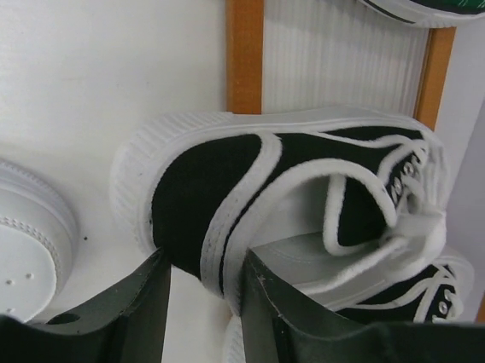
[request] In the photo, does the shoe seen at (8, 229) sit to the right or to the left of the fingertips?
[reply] left
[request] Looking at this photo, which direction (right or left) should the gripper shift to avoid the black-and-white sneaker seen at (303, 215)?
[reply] left
